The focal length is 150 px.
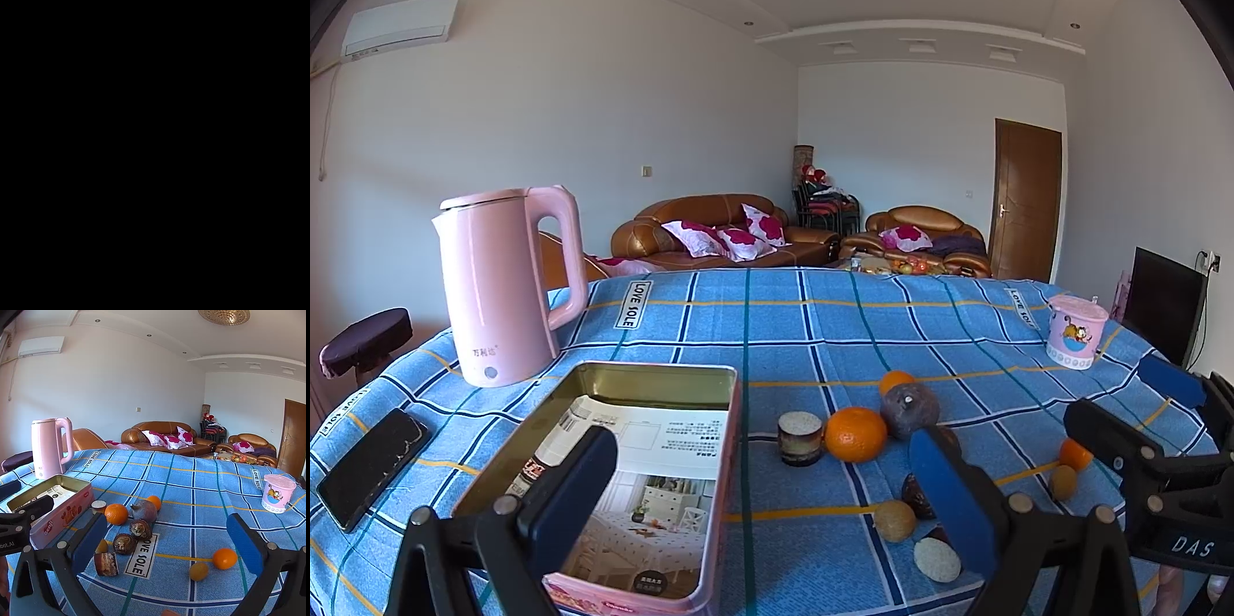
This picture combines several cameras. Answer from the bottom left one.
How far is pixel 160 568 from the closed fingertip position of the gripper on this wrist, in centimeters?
11.2

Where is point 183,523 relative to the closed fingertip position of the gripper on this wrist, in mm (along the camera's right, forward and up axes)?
(46, 137, -74)

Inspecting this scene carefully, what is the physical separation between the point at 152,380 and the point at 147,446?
5.460 ft

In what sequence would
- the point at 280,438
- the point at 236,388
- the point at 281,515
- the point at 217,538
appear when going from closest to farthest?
1. the point at 217,538
2. the point at 281,515
3. the point at 280,438
4. the point at 236,388

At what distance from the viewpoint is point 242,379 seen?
10.273 feet

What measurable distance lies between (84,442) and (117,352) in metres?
2.130

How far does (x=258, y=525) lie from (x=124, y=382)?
290.1 cm

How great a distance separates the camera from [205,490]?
381 millimetres

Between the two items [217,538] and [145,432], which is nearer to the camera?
[217,538]

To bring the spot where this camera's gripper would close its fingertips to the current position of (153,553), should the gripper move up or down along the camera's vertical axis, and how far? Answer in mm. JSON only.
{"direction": "down", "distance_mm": 96}

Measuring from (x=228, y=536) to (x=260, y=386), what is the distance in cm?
449.3

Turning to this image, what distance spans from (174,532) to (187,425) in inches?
141.04

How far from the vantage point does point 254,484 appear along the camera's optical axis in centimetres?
39.0

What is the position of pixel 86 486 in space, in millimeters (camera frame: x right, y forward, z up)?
(-151, 297, -51)

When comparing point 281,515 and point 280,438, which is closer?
point 281,515

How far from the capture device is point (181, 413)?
11.976 ft

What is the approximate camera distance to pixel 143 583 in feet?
0.460

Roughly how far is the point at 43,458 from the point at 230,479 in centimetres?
64.2

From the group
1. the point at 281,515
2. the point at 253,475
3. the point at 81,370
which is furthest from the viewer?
the point at 81,370

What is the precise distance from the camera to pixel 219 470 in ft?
1.439

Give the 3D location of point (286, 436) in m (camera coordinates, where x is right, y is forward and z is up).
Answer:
(3.488, 2.549, 0.804)

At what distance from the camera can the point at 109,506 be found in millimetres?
257

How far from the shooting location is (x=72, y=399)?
76.35 inches

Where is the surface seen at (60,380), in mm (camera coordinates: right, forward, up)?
(-1507, 1687, 1344)

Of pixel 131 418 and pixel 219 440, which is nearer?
pixel 131 418

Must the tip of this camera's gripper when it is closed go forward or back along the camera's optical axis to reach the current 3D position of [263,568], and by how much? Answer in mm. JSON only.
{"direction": "back", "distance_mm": 86}

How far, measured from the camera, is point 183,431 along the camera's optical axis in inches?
126.35
